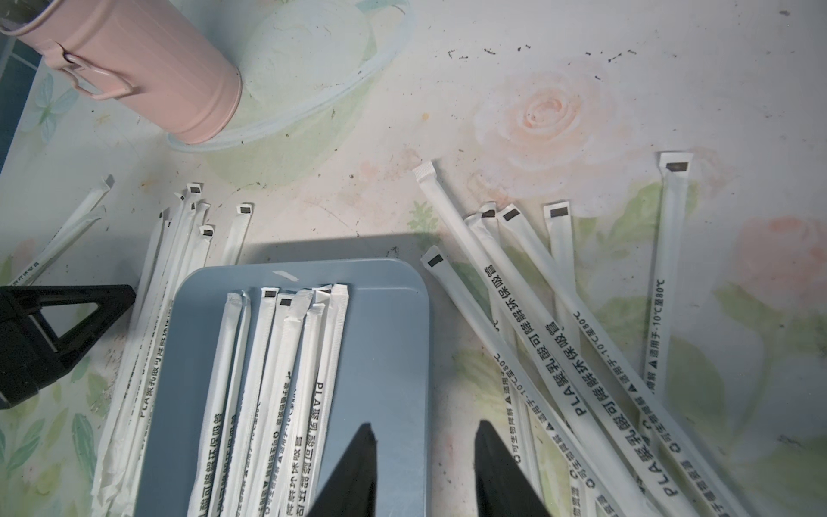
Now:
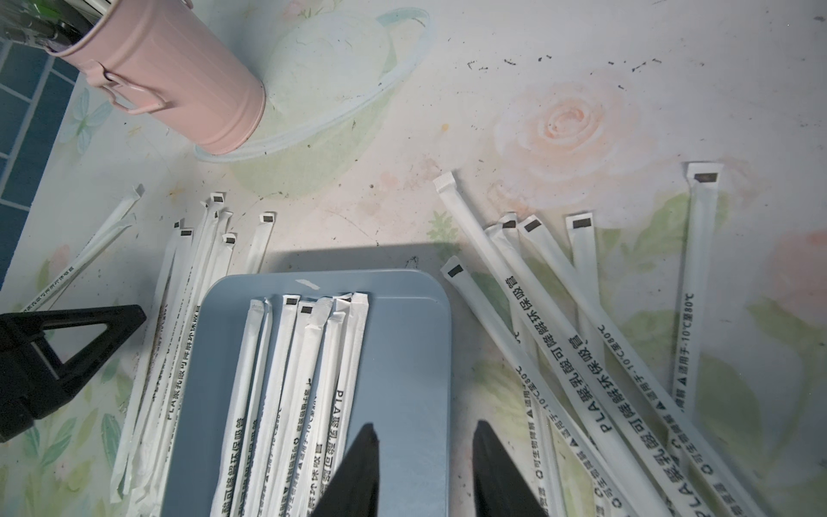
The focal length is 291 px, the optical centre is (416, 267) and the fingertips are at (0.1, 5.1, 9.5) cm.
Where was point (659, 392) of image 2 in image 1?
[631, 375]
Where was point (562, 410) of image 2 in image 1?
[539, 395]
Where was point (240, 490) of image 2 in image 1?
[219, 486]
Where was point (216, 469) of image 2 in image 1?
[193, 466]
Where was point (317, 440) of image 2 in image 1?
[297, 433]
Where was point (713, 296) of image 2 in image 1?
[682, 282]
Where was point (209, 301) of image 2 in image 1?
[183, 295]
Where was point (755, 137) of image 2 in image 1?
[724, 128]
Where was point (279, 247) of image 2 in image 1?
[257, 239]
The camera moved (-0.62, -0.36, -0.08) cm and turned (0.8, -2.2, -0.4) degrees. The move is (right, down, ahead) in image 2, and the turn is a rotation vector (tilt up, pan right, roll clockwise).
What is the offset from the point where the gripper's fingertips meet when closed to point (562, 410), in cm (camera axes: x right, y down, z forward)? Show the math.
Match in image 1: (539, 395)
Lens distortion: small
Without the rotation = (539, 395) rotated by (-0.8, 2.2, 0.4) degrees = (552, 403)
Disparity in x = 552 - 562 = -10 px
Pixels from centre = 552 - 416 = 136 px
Depth = (focal length * move right - pixels from centre * move ahead) / disparity = (291 * (-0.62) - 136 * (-0.08)) / (-10) = (-180.42 - (-10.88)) / (-10) = -169.54 / (-10) = 17.0 cm
Right of the camera: about 8.4 cm
Down from the camera: about 7.7 cm
Offset = (right, down, depth) - fingertips = (8.4, 7.7, 17.0) - (0.1, 5.1, 9.5) = (8.3, 2.6, 7.5) cm
Between the fingers? no
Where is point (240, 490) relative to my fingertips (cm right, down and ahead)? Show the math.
Match in image 1: (219, 486)
Lens distortion: small
Without the rotation = (219, 486) rotated by (-0.8, 2.2, 0.4) degrees = (231, 486)
Disparity in x = 231 - 240 = -9 px, too small to triangulate
Depth: about 21.1 cm
Right of the camera: about -12.9 cm
Down from the camera: about 15.1 cm
Offset = (right, down, depth) - fingertips = (-12.9, 15.1, 21.1) - (0.1, 5.1, 9.5) = (-13.0, 10.0, 11.6) cm
Between the fingers? no
